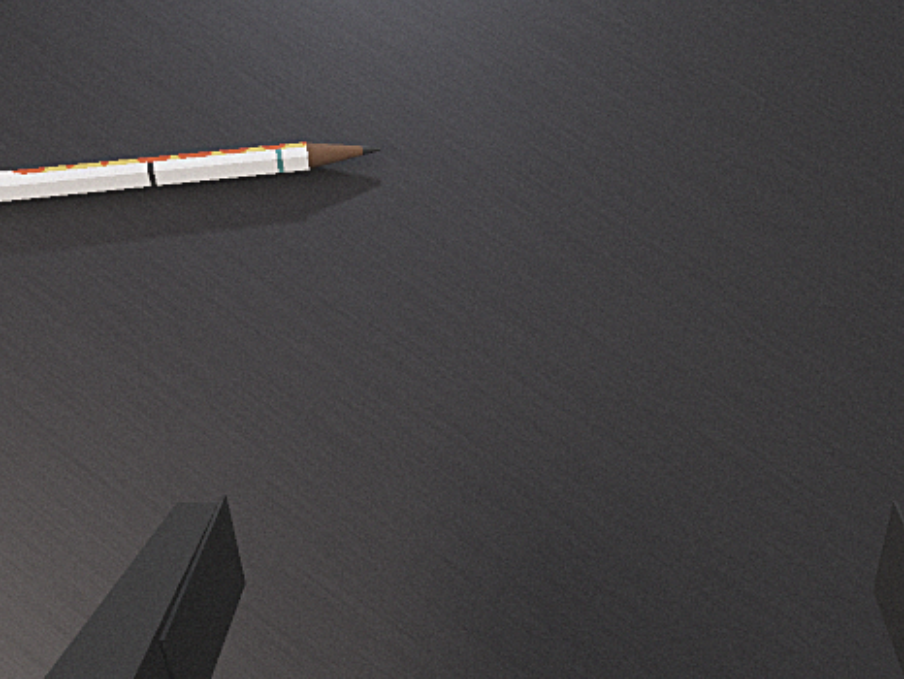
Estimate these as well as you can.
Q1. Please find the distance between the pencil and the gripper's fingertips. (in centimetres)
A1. around 14.9 cm

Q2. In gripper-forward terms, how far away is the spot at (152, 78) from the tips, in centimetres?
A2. around 12.6 cm

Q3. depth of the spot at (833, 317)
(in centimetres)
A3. around 23.0 cm

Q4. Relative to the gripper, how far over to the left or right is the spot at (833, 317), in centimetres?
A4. right: 6.9 cm

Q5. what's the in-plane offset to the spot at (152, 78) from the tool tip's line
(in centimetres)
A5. left: 10.2 cm, then up: 2.3 cm

